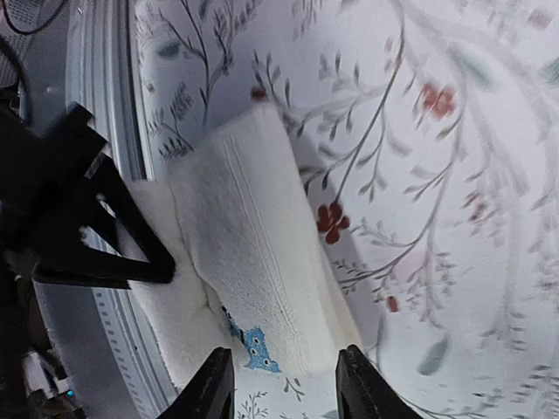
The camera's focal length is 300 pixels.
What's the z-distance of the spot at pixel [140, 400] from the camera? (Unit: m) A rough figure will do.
It's 0.27 metres away.
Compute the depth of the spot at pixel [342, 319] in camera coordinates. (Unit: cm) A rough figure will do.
13 centimetres from the camera.
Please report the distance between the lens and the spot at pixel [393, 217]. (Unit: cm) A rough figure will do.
Around 12 centimetres.
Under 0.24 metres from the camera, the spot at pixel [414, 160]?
Yes
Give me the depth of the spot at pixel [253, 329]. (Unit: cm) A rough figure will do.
About 15 centimetres.
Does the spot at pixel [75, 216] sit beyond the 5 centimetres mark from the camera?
Yes
